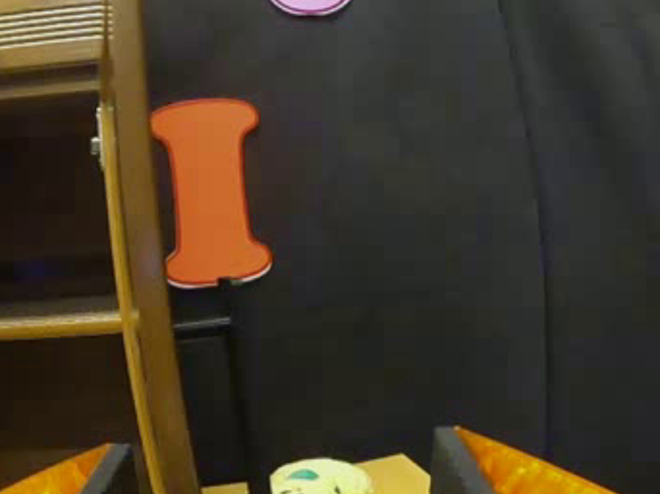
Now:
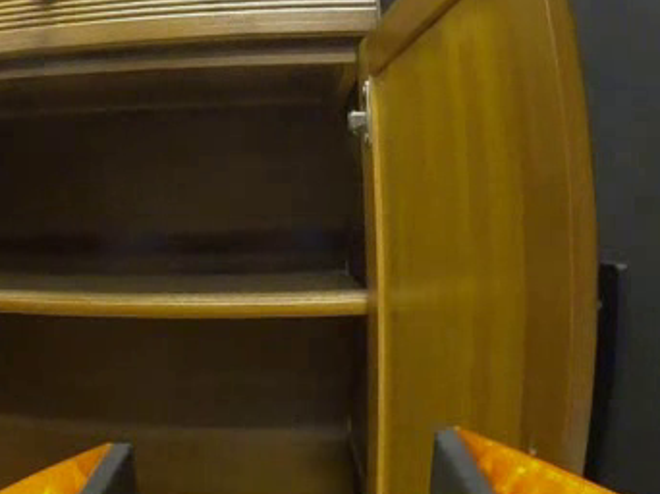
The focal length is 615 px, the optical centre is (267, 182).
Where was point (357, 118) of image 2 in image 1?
[96, 144]
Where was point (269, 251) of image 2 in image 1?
[74, 276]
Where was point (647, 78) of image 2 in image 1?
[459, 78]
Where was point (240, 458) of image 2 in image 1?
hidden
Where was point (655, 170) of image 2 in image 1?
[471, 169]
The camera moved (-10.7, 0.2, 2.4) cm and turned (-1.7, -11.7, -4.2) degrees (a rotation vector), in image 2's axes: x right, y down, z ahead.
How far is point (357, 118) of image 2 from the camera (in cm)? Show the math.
In image 1: (96, 144)
Lens distortion: too large to triangulate
Depth by eye ~ 49.7 cm
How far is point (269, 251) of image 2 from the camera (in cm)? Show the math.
In image 1: (74, 276)
Lens distortion: too large to triangulate
Depth by eye ~ 83.5 cm
